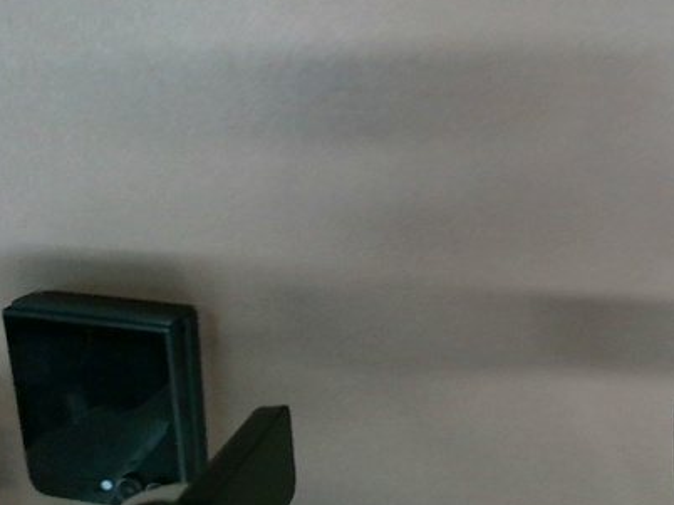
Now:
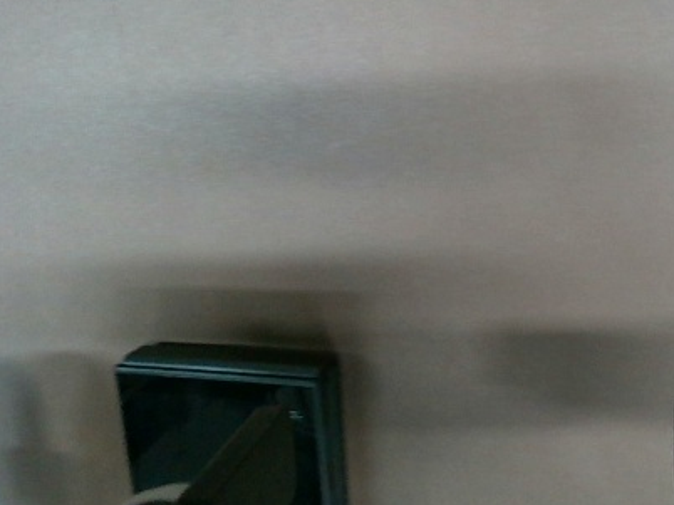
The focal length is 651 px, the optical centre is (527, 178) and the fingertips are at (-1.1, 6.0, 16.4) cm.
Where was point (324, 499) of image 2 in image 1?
[177, 429]
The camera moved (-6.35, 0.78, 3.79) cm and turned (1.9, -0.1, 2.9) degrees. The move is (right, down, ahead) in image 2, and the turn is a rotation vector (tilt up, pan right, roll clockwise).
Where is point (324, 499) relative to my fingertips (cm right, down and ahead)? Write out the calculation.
Match in image 1: (177, 429)
Lens distortion: small
With the camera's turn undone = (177, 429) rotated by (-1.9, 0.1, -2.9) degrees = (187, 472)
Disparity in x = 187 - 324 = -137 px
Pixels from centre = 187 - 527 = -340 px
Depth = (focal length × move right - pixels from centre × move ahead) / disparity = (651 × (-6.35) - (-340) × 3.79) / (-137) = (-4133.85 - (-1288.6)) / (-137) = -2845.25 / (-137) = 20.8 cm
Right of the camera = (x - centre x) × depth / focal length = (324 - 527) × 20.8 / 651 = -6.5 cm
Down from the camera = (y - centre y) × depth / focal length = (499 - 178) × 20.8 / 651 = 10.3 cm
Offset = (right, down, depth) - fingertips = (-6.5, 10.3, 20.8) - (-1.1, 6.0, 16.4) = (-5.4, 4.3, 4.4) cm
Between the fingers? no
